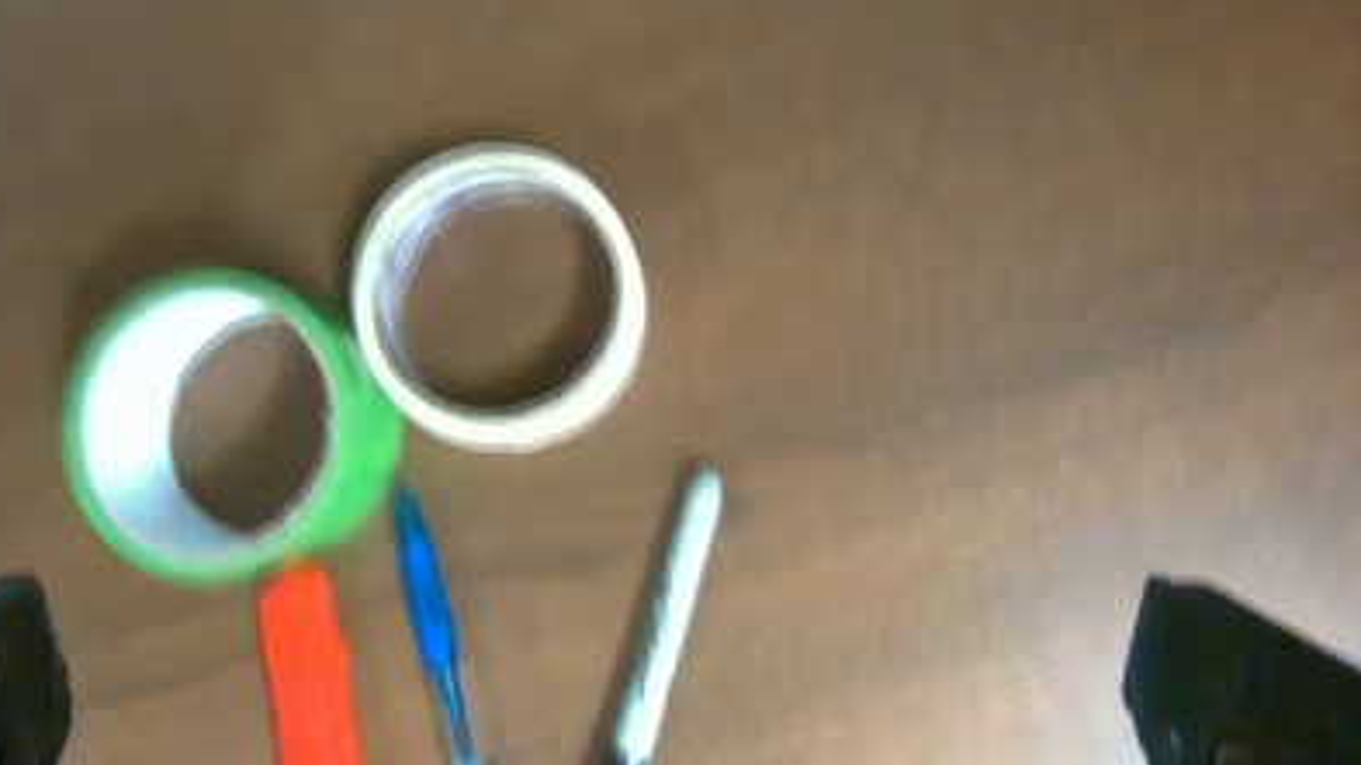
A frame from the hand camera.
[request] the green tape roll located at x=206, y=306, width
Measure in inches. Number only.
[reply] 4
